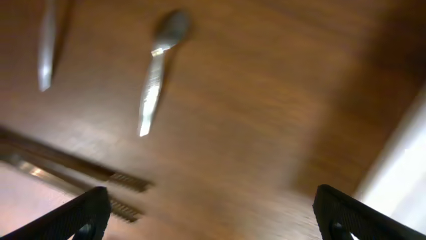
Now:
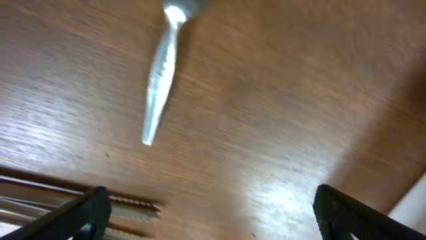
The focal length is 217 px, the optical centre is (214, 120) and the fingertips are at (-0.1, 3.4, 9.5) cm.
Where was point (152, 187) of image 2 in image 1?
[146, 169]
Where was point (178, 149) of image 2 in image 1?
[165, 141]
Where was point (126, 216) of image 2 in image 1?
[124, 192]
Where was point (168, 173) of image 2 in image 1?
[159, 159]
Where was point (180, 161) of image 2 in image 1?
[166, 150]
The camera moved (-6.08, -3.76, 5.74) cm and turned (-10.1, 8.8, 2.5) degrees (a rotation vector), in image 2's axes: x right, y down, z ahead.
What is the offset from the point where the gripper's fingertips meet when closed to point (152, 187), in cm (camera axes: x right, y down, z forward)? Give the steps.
Match in image 1: (146, 169)
Lens distortion: small
With the camera's turn undone = (146, 169) rotated by (10.1, -8.8, -2.5) degrees = (111, 135)
Shift in y = 135 - 187 = -52 px
Pixels from centre = 135 - 120 = 15 px
Depth = (focal length * move down - pixels from centre * move ahead) / shift = (217 * (-3.76) - 15 * 5.74) / (-52) = (-815.92 - 86.1) / (-52) = -902.02 / (-52) = 17.3 cm
Right of the camera = (x - centre x) * depth / focal length = (152 - 214) * 17.3 / 217 = -4.9 cm
Down from the camera = (y - centre y) * depth / focal length = (187 - 120) * 17.3 / 217 = 5.3 cm
From the fingertips = (right, down, depth) - fingertips = (-4.9, 5.3, 17.3) - (-0.1, 3.4, 9.5) = (-4.8, 1.9, 7.8) cm
Would closing now pinch that exact spot? no
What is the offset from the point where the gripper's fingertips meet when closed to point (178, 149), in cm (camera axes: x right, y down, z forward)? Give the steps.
Match in image 1: (165, 141)
Lens distortion: small
With the camera's turn undone = (165, 141) rotated by (10.1, -8.8, -2.5) degrees = (129, 106)
Shift in x = 129 - 178 = -49 px
Pixels from centre = 129 - 214 = -85 px
Depth = (focal length * move right - pixels from centre * move ahead) / shift = (217 * (-6.08) - (-85) * 5.74) / (-49) = (-1319.36 - (-487.9)) / (-49) = -831.46 / (-49) = 17.0 cm
Right of the camera = (x - centre x) * depth / focal length = (178 - 214) * 17.0 / 217 = -2.8 cm
Down from the camera = (y - centre y) * depth / focal length = (149 - 120) * 17.0 / 217 = 2.3 cm
From the fingertips = (right, down, depth) - fingertips = (-2.8, 2.3, 17.0) - (-0.1, 3.4, 9.5) = (-2.7, -1.1, 7.5) cm
Would closing now pinch that exact spot? no
